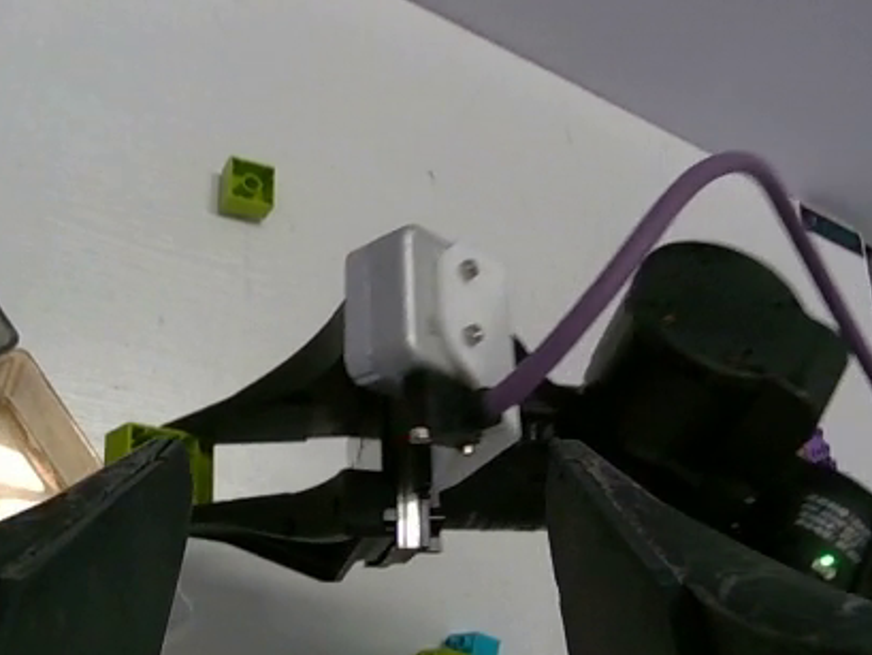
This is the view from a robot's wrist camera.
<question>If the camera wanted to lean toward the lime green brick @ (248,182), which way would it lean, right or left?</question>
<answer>Left</answer>
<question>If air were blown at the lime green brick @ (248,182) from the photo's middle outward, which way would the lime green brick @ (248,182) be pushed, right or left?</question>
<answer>Left</answer>
